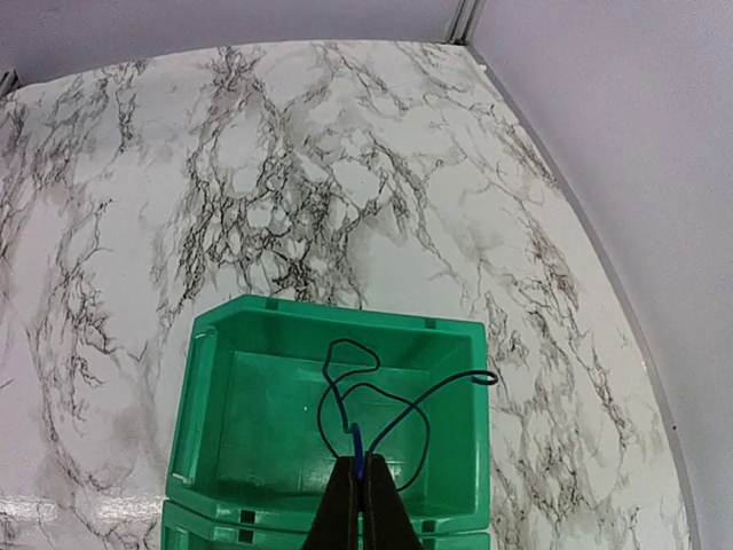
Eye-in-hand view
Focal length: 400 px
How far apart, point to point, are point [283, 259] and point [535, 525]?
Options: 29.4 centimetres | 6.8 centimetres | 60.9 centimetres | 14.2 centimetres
29.4 centimetres
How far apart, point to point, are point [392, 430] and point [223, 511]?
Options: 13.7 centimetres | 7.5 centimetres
13.7 centimetres
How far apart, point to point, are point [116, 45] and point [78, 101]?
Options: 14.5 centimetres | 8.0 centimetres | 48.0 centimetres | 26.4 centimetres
14.5 centimetres
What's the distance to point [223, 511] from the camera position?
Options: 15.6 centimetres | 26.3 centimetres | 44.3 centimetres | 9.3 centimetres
15.6 centimetres
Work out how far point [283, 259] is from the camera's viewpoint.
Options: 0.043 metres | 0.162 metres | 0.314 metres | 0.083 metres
0.314 metres
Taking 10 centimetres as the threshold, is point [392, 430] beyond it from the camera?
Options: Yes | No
Yes
